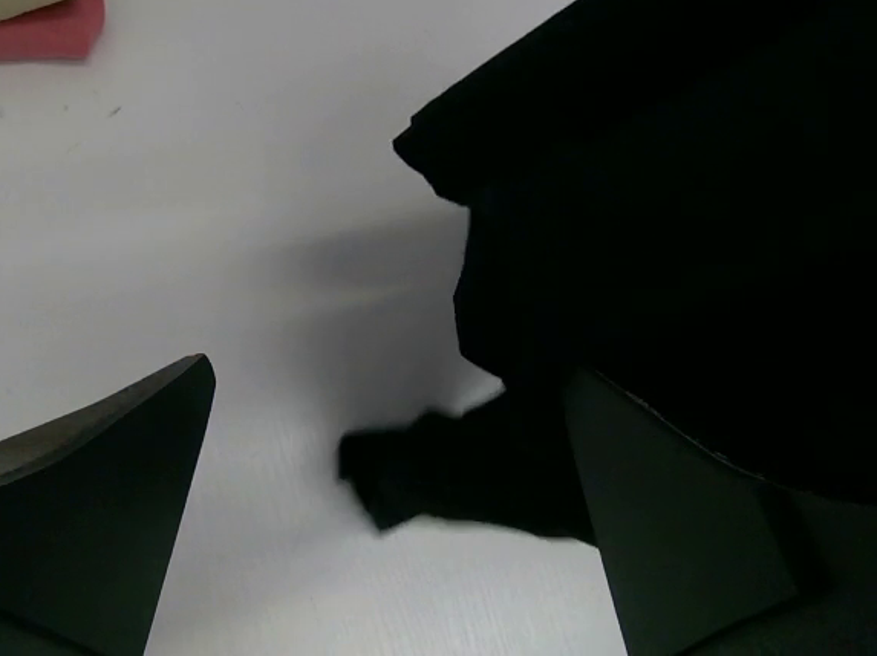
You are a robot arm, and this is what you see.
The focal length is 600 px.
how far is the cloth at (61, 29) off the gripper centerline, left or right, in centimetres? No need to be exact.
20 centimetres left
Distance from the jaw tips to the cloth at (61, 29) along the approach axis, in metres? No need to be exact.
~0.27 metres
